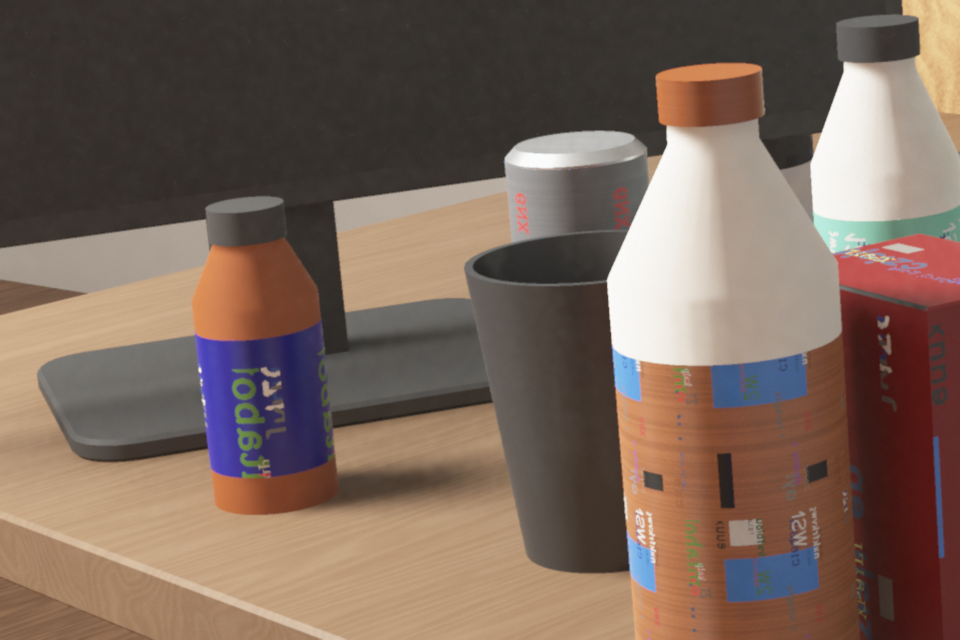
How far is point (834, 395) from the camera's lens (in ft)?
2.500

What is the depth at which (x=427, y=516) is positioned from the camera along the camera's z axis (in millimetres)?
1008

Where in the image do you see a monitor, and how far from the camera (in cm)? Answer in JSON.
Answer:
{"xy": [329, 132], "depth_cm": 119.3}

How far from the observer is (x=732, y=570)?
2.489ft

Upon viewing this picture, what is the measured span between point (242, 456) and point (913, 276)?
323 millimetres

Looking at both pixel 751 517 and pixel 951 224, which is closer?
pixel 751 517

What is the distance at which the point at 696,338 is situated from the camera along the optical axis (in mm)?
744

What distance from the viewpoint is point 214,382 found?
3.356ft

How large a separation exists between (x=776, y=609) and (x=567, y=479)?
0.551 ft

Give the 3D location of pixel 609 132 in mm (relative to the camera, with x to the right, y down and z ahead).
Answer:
(49, -71, 1010)

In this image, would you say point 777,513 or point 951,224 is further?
point 951,224

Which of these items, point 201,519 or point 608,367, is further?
point 201,519

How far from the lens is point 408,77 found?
1.198 metres

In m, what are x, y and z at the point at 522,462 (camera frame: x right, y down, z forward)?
(0.015, 0.050, 0.928)

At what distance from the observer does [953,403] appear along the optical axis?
2.525 feet

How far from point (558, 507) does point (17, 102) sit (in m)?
0.359

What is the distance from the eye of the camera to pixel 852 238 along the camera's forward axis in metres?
0.973

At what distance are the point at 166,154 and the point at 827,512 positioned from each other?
0.491 m
